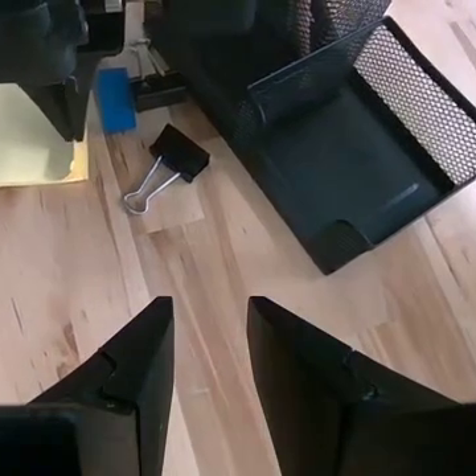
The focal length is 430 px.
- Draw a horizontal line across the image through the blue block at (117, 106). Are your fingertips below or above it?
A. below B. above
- A.
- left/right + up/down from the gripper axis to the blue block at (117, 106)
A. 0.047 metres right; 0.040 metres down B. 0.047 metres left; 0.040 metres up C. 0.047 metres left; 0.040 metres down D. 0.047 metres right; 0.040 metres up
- B.
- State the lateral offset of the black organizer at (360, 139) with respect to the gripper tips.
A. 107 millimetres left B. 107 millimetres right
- B.
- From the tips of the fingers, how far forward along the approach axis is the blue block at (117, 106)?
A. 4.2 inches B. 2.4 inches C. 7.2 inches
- C.
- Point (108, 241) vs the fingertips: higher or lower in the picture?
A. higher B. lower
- A.
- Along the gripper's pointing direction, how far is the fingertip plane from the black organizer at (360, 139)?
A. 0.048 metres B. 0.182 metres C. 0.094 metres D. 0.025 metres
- B.
